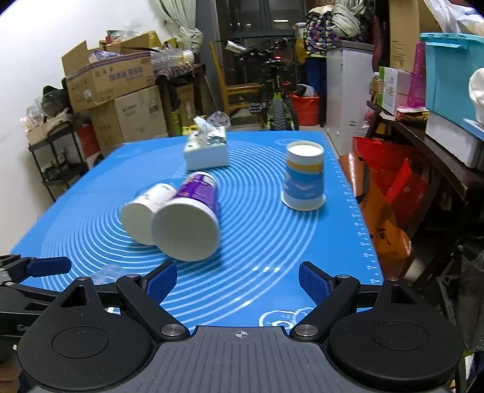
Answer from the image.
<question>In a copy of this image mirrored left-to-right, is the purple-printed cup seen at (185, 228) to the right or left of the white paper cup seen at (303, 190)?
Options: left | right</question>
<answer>right</answer>
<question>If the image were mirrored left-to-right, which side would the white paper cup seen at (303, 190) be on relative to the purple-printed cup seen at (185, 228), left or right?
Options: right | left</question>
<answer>left</answer>
